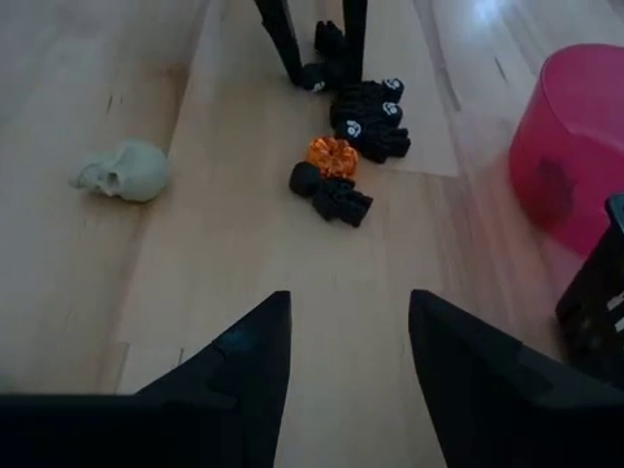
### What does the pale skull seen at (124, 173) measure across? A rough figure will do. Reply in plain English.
About 3 cm across.

